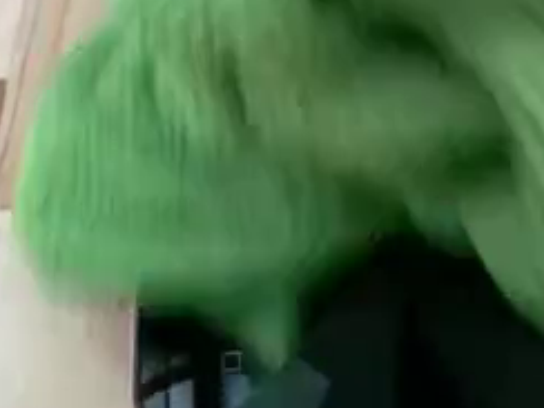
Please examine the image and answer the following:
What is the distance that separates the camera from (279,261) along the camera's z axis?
9.4 centimetres

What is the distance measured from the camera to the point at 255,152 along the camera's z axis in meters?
0.10

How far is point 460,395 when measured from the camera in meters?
0.07

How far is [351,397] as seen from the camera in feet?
0.22
